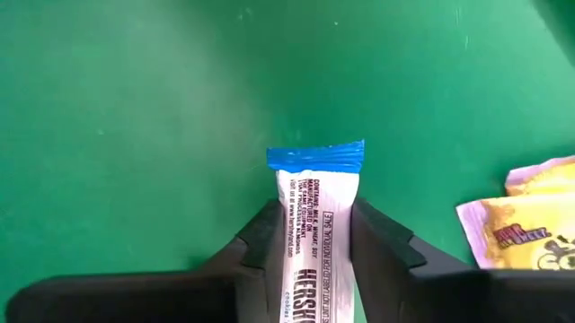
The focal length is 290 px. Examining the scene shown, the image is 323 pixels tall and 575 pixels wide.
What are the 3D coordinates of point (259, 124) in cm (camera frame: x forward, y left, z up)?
(12.9, 1.5, 1.7)

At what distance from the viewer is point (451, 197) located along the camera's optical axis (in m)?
0.13

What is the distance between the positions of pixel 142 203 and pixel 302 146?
0.08 meters

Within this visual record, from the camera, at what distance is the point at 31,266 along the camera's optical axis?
134 mm

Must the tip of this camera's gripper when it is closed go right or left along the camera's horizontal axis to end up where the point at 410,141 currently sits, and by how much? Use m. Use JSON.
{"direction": "right", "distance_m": 0.042}

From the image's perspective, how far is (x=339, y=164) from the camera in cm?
9.8

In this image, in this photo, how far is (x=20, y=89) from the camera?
4.99 inches

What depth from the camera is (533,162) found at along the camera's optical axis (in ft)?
0.43

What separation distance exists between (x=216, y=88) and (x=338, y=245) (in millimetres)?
83

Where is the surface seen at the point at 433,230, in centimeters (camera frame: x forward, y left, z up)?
(13.4, -6.5, -3.2)

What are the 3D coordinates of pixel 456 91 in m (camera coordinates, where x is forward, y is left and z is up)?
(0.128, -0.073, 0.031)

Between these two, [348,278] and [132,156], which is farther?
[132,156]

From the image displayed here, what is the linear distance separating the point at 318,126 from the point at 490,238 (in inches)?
3.57

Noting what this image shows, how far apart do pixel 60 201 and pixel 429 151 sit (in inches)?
6.66

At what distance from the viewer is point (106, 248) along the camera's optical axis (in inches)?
5.27

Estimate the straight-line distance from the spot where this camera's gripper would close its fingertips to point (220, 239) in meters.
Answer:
0.05

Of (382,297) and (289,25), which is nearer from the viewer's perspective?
(382,297)

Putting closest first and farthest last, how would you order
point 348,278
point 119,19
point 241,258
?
point 241,258, point 348,278, point 119,19

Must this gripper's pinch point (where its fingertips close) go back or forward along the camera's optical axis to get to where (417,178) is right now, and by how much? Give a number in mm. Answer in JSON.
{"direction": "forward", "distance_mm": 22}

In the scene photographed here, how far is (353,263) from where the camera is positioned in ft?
0.31

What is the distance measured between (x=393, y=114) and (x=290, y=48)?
5.4cm

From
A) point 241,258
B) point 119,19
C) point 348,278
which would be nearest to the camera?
point 241,258

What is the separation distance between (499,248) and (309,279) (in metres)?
0.09

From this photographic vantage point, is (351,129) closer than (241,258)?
No

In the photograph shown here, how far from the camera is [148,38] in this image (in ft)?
0.41

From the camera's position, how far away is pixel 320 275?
9.5 cm

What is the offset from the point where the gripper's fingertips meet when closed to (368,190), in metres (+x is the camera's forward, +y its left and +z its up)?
(0.023, -0.024, 0.005)
